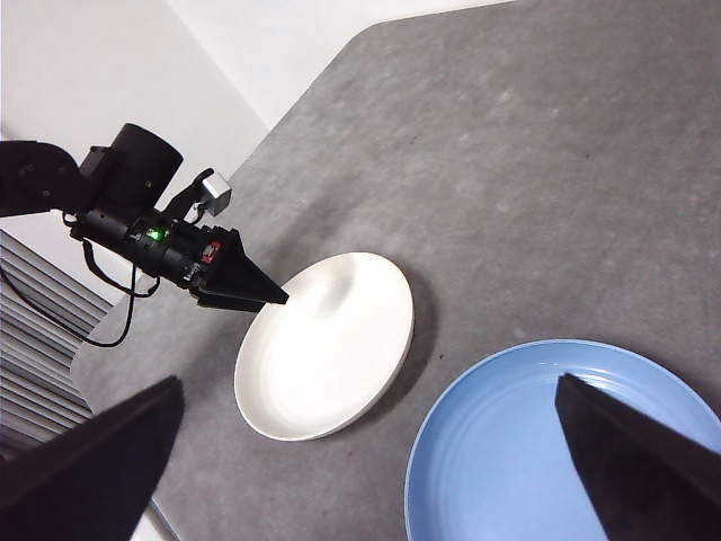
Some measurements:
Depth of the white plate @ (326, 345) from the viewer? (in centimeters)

I'd estimate 49.6 centimeters.

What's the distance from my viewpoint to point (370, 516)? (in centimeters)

I'd say 38.1 centimeters.

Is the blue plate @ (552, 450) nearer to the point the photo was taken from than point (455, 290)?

Yes

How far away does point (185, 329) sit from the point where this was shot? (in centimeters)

Point (185, 329) sits about 64.7 centimeters away.

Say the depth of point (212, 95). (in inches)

It's about 54.1 inches away.

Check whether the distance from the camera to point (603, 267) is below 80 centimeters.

Yes

